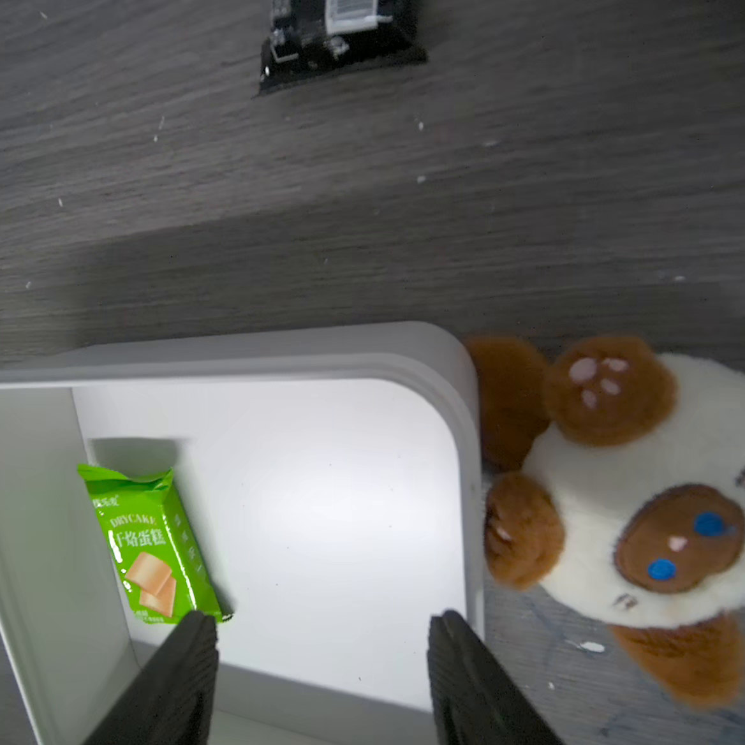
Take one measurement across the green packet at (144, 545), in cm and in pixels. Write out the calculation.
Actual size ≈ 3.9 cm
Opposite edges: (113, 559), (190, 527)
Size in pixels = sqrt((190 - 113)^2 + (559 - 527)^2) = 83 px
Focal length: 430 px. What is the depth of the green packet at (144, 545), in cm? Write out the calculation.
Distance from the camera = focal length * actual size / size in pixels = 430 * 3.9 / 83 = 20.2 cm
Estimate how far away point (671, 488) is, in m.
0.10
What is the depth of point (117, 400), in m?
0.20
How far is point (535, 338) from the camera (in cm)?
13.8
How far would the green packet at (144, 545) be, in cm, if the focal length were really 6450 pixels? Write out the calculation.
Distance from the camera = focal length * actual size / size in pixels = 6450 * 3.9 / 83 = 303.1 cm
